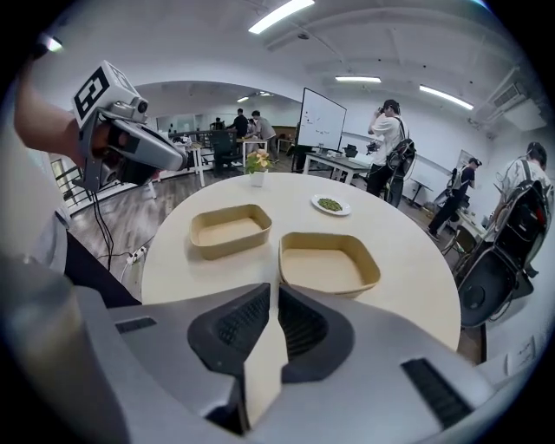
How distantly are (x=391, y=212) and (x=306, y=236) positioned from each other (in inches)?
21.84

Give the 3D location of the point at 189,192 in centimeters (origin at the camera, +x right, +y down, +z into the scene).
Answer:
(-152.2, -50.1, 200.1)

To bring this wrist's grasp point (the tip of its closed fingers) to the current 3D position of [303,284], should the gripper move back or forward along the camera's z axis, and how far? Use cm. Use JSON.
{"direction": "forward", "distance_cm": 10.9}

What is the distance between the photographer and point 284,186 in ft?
1.970

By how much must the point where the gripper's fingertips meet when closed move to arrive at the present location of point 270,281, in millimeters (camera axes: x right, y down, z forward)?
(-4, 53, 112)

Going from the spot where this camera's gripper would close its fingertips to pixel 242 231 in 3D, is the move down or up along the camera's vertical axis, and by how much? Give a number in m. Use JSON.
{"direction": "up", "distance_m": 0.027}

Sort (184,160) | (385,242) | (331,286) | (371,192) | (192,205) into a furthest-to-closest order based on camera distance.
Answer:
1. (371,192)
2. (192,205)
3. (385,242)
4. (331,286)
5. (184,160)

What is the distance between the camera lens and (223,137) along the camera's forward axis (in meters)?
2.471

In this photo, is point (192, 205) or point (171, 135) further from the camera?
point (171, 135)

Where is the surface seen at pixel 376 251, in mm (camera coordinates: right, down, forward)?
(270, 82, 303)

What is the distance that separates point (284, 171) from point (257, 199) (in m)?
3.225

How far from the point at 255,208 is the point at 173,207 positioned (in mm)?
1927

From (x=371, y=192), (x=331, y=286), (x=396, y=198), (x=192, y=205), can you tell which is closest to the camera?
(x=331, y=286)

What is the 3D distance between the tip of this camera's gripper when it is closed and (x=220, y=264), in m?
0.165

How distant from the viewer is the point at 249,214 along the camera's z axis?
0.353m

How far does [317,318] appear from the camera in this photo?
0.064 metres

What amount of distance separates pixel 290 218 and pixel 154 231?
1683mm

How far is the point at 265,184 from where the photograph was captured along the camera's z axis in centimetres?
60.0

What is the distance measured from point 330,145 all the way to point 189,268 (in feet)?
9.079

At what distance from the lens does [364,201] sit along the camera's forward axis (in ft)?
1.889

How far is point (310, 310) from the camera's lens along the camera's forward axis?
0.228 feet

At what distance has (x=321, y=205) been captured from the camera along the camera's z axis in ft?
1.530

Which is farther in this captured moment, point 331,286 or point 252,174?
point 252,174

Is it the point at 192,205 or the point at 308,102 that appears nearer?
the point at 192,205

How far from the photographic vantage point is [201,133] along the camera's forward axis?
94.16 inches

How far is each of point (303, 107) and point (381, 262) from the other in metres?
2.214

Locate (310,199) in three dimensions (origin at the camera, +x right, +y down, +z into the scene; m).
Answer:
(0.135, -0.089, 0.518)
